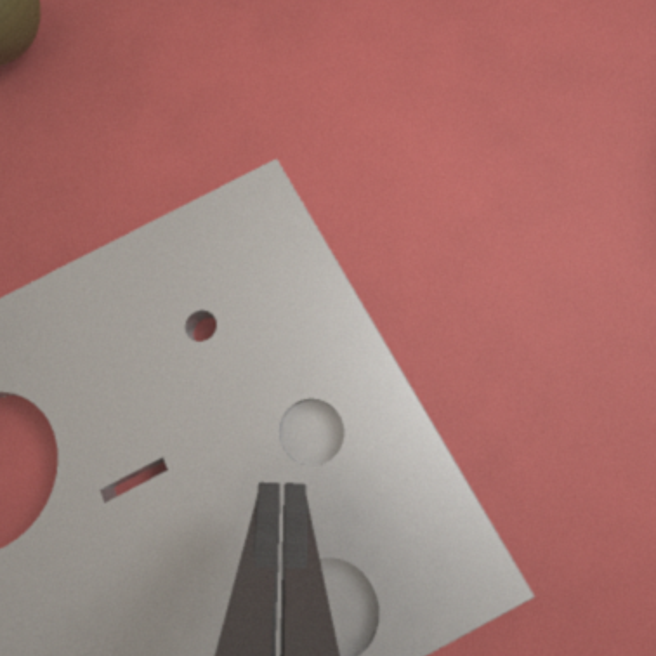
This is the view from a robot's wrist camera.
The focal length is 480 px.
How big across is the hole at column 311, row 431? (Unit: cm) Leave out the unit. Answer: 2.1
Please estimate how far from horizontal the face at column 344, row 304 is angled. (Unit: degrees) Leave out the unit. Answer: 0
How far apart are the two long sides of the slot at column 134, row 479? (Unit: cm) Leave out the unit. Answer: 0.5
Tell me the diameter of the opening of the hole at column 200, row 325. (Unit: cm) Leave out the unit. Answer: 1.1
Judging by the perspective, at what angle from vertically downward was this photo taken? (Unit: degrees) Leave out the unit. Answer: 15
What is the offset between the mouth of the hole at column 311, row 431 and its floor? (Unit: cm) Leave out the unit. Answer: 0.5
